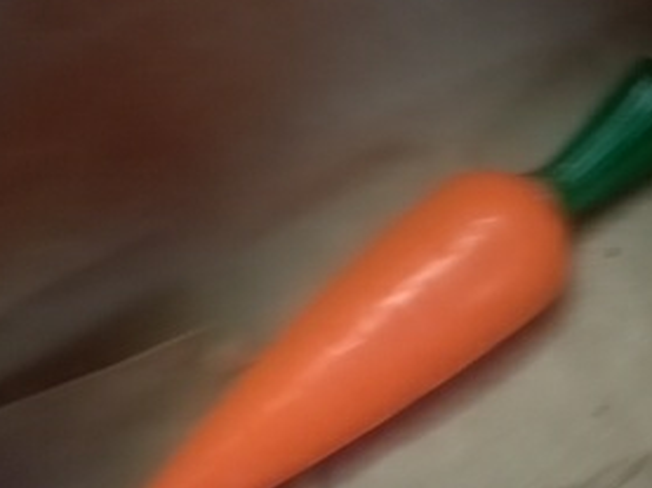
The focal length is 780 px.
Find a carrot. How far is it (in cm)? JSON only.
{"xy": [471, 262], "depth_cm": 13.5}
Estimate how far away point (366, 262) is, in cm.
13.9
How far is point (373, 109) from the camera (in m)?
0.154
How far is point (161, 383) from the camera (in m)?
0.157
